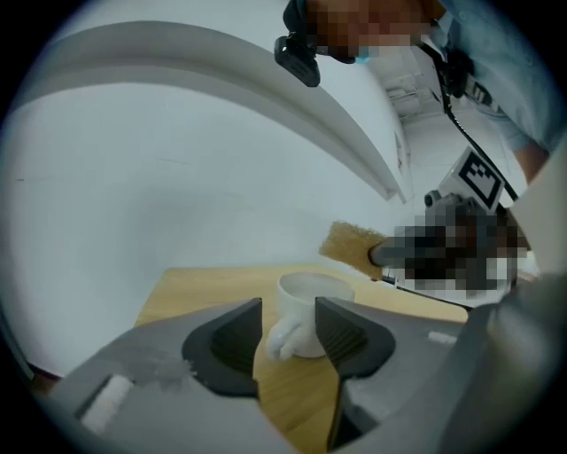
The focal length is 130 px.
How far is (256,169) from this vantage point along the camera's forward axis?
438 mm

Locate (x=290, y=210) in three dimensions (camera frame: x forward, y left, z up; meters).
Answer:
(0.546, -0.018, 0.078)

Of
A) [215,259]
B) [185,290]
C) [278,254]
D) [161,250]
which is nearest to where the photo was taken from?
[185,290]

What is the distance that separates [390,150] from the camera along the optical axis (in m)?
0.963

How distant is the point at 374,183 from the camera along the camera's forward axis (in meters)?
1.093

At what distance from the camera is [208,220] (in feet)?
1.201

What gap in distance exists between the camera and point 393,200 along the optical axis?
139.9 centimetres

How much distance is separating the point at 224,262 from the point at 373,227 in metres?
1.287

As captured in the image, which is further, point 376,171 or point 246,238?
point 376,171

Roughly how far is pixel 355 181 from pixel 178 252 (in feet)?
3.454

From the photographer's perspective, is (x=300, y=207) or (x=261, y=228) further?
(x=300, y=207)

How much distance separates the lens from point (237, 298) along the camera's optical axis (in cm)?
25.9

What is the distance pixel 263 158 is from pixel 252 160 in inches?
1.89

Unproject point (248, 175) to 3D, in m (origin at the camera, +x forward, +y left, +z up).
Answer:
(0.424, 0.126, 0.184)

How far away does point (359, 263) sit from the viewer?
0.141 m

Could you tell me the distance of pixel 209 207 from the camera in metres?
0.363

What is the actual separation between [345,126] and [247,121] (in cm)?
53.1
